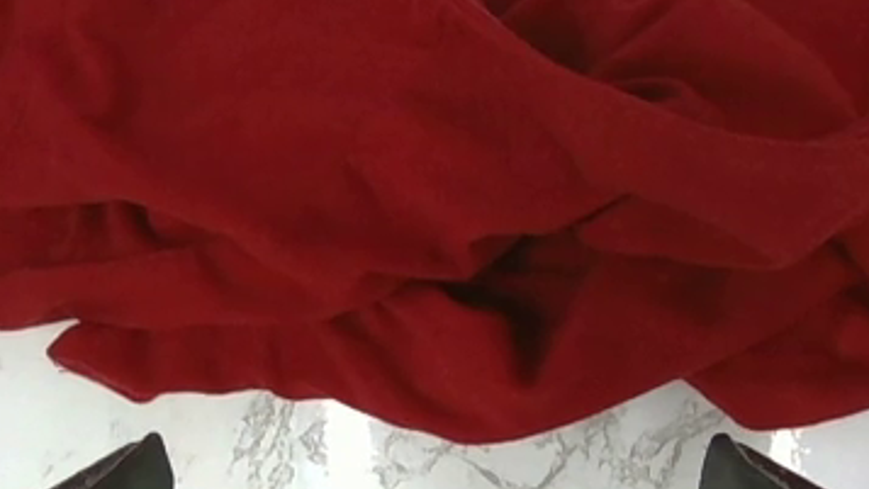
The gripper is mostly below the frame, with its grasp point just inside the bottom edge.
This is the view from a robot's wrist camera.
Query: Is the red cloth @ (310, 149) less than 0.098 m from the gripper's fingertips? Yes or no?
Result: no
